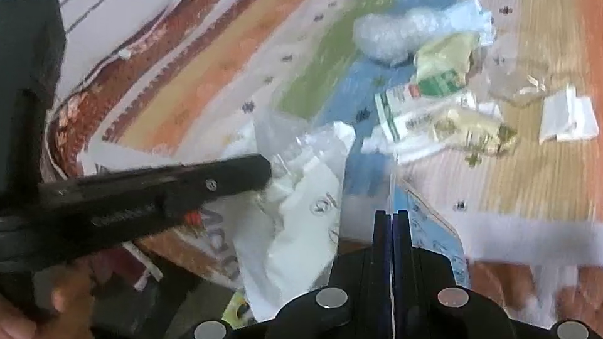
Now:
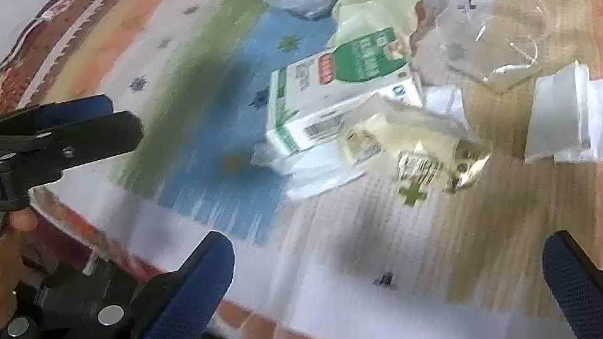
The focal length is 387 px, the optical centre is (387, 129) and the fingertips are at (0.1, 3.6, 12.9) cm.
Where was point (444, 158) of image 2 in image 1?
[493, 134]
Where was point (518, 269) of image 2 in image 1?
[540, 197]
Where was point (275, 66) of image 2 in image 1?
[373, 93]
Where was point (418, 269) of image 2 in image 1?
[480, 198]
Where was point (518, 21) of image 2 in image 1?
[532, 66]
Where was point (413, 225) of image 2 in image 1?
[475, 175]
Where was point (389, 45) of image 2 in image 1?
[453, 79]
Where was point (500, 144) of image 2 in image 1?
[524, 134]
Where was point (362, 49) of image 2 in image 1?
[437, 81]
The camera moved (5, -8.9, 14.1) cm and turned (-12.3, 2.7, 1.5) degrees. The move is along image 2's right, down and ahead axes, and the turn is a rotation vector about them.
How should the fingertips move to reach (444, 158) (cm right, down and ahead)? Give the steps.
In image 1: (493, 134)
Lens distortion: small
With the camera's turn undone = (493, 134) rotated by (12.3, -2.7, -1.5) degrees = (475, 48)
Shift in y = 48 − 158 = -110 px
Pixels from centre = 48 − 129 = -81 px
Depth = (focal length × move down − pixels from centre × move ahead) ÷ shift = (387 × (-8.9) − (-81) × 14.1) ÷ (-110) = (-3444.3 − (-1142.1)) ÷ (-110) = -2302.2 ÷ (-110) = 20.9 cm
Right of the camera = (x − centre x) × depth ÷ focal length = (444 − 387) × 20.9 ÷ 387 = 3.1 cm
Down from the camera = (y − centre y) × depth ÷ focal length = (158 − 129) × 20.9 ÷ 387 = 1.6 cm
Offset = (right, down, depth) − fingertips = (3.1, 1.6, 20.9) − (0.1, 3.6, 12.9) = (3.0, -2.0, 8.0) cm
Between the fingers? no
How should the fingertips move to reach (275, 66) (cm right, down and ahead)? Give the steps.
In image 1: (373, 93)
Lens distortion: small
With the camera's turn undone = (373, 93) rotated by (12.3, -2.7, -1.5) degrees = (351, 7)
Shift in x = 351 − 275 = 76 px
Pixels from centre = 351 − 387 = -36 px
Depth = (focal length × move right − pixels from centre × move ahead) ÷ shift = (387 × 5 − (-36) × 14.1) ÷ 76 = (1935 − (-507.6)) ÷ 76 = 2442.6 ÷ 76 = 32.1 cm
Right of the camera ≈ -9.7 cm
Down from the camera ≈ -5.4 cm
Offset = (right, down, depth) − fingertips = (-9.7, -5.4, 32.1) − (0.1, 3.6, 12.9) = (-9.8, -9.0, 19.2) cm
Between the fingers? no
